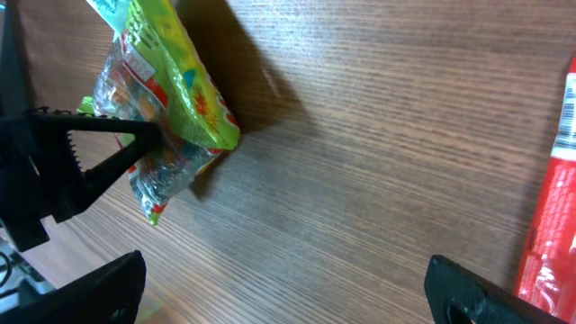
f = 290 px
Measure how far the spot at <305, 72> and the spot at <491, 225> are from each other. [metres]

My estimate is 0.127 metres.

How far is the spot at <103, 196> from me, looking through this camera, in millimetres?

I'd estimate 349 millimetres.

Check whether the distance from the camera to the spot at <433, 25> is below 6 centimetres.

no

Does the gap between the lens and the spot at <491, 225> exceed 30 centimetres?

no

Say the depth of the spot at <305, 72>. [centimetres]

Its depth is about 17.4 centimetres.

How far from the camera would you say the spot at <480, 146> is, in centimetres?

13.7 centimetres, roughly.

